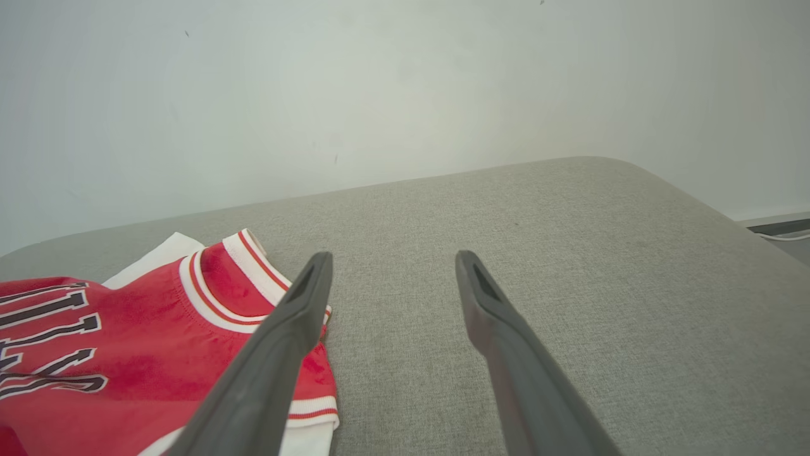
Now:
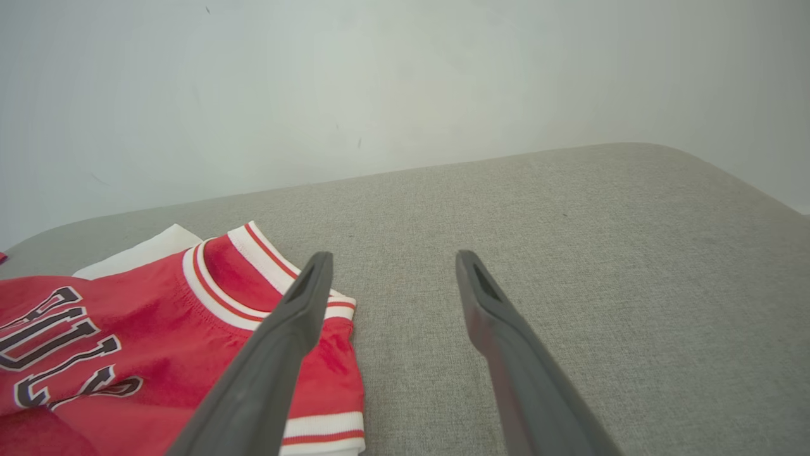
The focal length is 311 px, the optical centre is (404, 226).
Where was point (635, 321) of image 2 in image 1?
[569, 315]
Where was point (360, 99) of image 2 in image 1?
[335, 117]
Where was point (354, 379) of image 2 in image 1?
[326, 375]
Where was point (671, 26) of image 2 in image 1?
[619, 51]
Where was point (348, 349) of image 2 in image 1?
[320, 349]
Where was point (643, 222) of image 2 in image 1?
[585, 229]
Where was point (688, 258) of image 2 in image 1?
[620, 260]
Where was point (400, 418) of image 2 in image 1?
[361, 407]
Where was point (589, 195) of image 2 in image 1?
[540, 205]
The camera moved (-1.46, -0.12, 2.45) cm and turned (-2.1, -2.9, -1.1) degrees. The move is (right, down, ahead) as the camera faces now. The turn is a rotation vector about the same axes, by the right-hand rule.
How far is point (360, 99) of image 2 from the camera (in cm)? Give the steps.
Same point in image 1: (335, 117)
Lens distortion: small
With the camera's turn undone = (335, 117) rotated by (2.1, 2.9, 1.1) degrees = (353, 104)
Disparity in x = 353 - 360 = -7 px, too small to triangulate
Estimated depth ≈ 50.2 cm
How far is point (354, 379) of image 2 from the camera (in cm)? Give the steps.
Same point in image 1: (326, 375)
Lens distortion: small
With the camera's turn undone = (326, 375) rotated by (2.1, 2.9, 1.1) degrees = (341, 358)
Disparity in y = 358 - 379 = -21 px
Pixels from centre = 358 - 226 = 132 px
Depth = (focal length × move down - pixels from centre × move ahead) / disparity = (311 × (-0.12) - 132 × 2.45) / (-21) = (-37.32 - 323.4) / (-21) = -360.72 / (-21) = 17.2 cm
